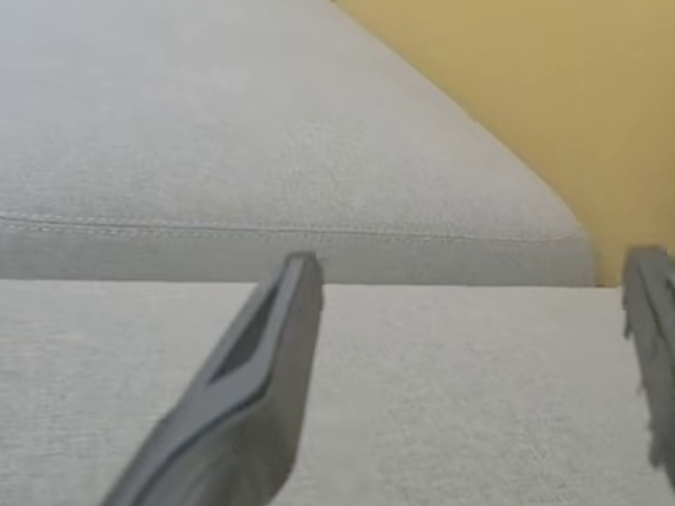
Nearer to camera: the yellow backrest at <655, 46>, or the spot at <610, 472>? Answer in a sentence. -> The spot at <610, 472> sits closer.
What's the distance from my viewpoint to the spot at <86, 492>? Answer in a sentence. -> It's roughly 26.3 cm from the lens.
Estimate the distance from the camera to the spot at <229, 187>. Answer in a sentence. -> The depth is 57.5 cm.
For this image, determine the depth of the spot at <465, 419>. Tell me briefly. -> 32.6 cm, roughly.
Which would the camera see as farther away: the spot at <445, 315> or the spot at <232, 500>? Answer in a sentence. -> I'd go with the spot at <445, 315>.
